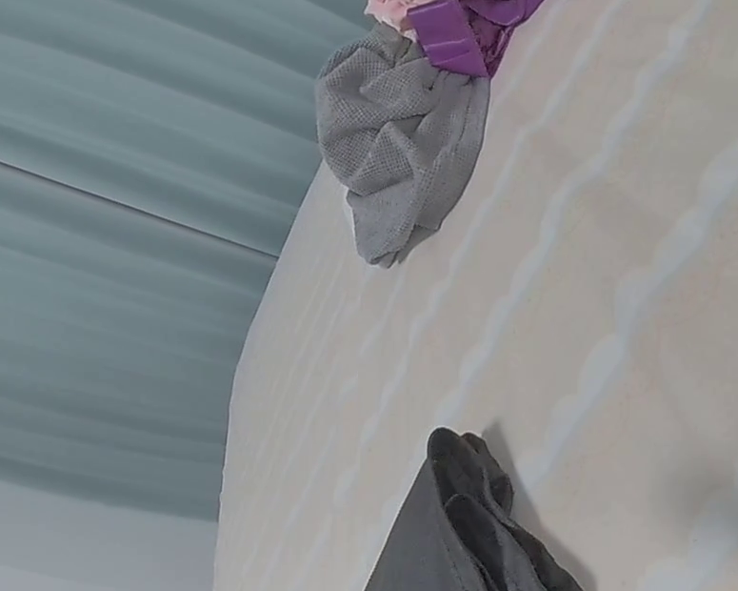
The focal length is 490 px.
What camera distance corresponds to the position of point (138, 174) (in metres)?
1.59

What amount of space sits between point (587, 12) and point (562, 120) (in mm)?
87

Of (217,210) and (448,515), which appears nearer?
(448,515)

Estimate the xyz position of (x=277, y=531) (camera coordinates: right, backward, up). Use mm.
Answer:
(-119, -555, -267)

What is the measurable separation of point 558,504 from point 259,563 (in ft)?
1.86

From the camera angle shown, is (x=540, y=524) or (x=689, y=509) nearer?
(x=689, y=509)

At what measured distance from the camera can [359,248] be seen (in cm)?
43.0

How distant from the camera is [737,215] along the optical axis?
126 mm

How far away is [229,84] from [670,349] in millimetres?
1563

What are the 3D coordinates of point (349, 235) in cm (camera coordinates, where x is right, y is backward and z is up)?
(-2.4, -63.1, 7.3)

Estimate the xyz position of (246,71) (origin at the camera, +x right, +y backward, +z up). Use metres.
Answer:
(-0.381, -1.452, 0.646)

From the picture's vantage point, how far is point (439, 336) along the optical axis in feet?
0.98

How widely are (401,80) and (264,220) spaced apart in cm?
138.3

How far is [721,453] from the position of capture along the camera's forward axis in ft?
0.35

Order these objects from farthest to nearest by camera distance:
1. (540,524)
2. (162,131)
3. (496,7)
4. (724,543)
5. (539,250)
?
(162,131)
(496,7)
(539,250)
(540,524)
(724,543)

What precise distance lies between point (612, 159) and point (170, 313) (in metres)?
1.85

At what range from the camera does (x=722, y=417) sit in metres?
0.11

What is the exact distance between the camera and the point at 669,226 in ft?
0.50

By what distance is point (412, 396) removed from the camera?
0.31 meters

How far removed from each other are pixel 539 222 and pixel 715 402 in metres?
0.14

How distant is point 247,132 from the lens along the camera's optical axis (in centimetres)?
154.8

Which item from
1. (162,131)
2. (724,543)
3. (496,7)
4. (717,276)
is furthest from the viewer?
(162,131)
